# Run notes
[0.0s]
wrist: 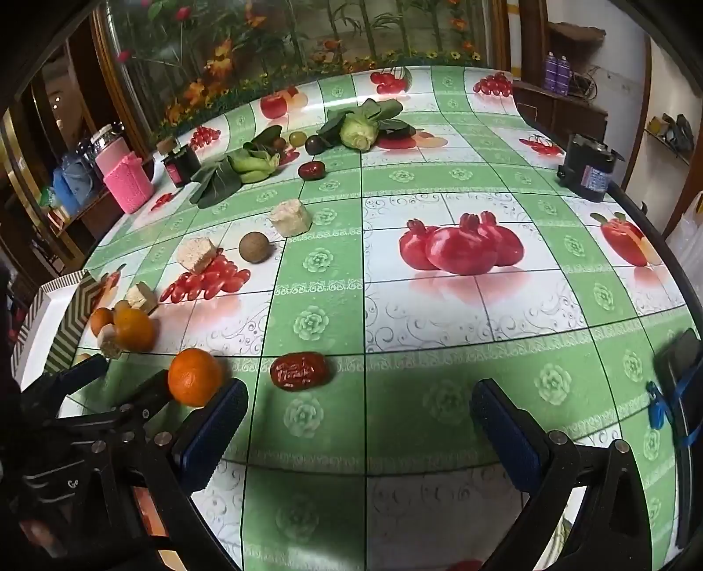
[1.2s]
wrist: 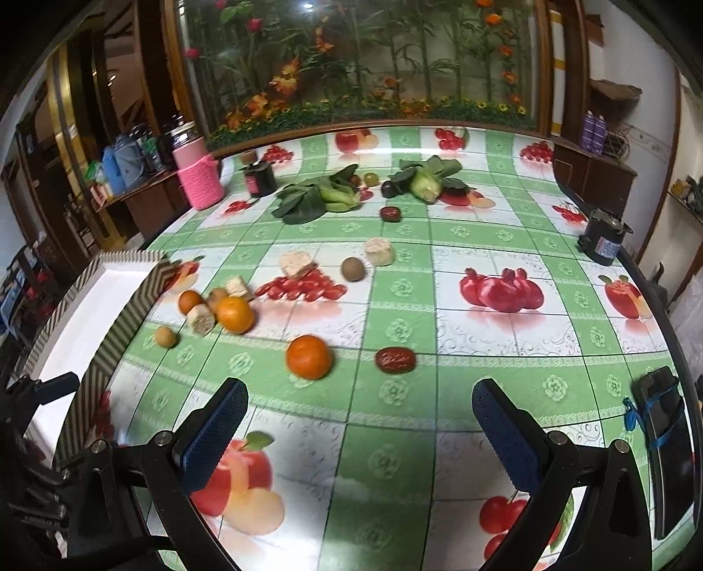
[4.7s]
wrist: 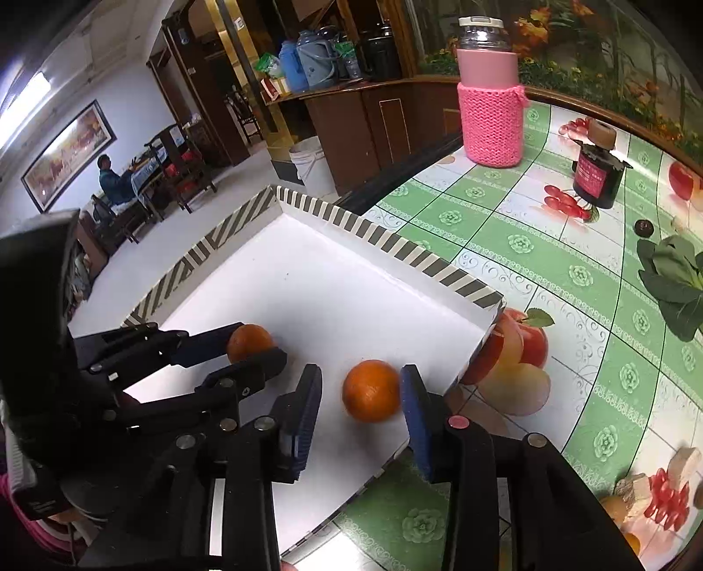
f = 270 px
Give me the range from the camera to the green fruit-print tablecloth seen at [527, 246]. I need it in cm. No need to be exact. Measured from the camera, the green fruit-print tablecloth seen at [527, 246] is 19 cm away.
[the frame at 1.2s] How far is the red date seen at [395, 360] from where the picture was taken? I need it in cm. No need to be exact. Along the camera's viewing axis, the red date seen at [395, 360] is 18 cm out.
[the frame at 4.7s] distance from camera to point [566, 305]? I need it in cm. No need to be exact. The camera is separated from point [566, 305] by 15 cm.
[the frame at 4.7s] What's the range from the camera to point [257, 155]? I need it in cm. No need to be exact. The scene depth at point [257, 155] is 289 cm.
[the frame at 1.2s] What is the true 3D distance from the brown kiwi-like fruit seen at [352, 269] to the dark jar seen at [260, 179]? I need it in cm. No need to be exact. Measured point to point, the brown kiwi-like fruit seen at [352, 269] and the dark jar seen at [260, 179] are 31 cm apart.
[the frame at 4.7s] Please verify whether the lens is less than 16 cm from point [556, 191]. Nope
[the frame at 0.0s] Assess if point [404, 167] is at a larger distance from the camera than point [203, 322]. Yep
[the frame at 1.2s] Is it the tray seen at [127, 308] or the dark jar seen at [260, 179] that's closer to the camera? In the depth comparison of the tray seen at [127, 308] and the dark jar seen at [260, 179], the closer one is the tray.
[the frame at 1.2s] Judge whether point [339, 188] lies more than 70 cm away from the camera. Nope
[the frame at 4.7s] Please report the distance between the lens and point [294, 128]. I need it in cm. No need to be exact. Measured from the camera, point [294, 128] is 160 cm away.
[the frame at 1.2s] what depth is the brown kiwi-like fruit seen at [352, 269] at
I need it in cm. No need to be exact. From where the picture was taken, the brown kiwi-like fruit seen at [352, 269] is about 25 cm away.
